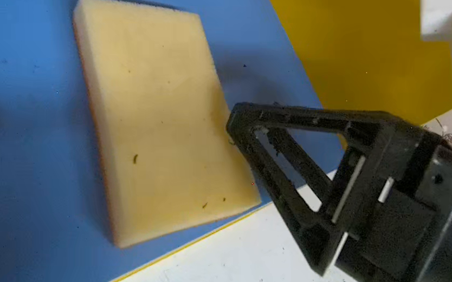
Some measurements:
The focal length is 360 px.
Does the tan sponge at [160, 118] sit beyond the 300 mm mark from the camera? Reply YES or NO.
NO

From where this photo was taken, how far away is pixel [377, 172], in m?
~0.136 m

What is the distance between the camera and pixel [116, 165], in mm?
~167 mm

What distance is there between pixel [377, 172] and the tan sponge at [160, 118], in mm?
~104 mm

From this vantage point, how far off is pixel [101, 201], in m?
~0.173 m

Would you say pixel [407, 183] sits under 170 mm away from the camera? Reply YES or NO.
YES

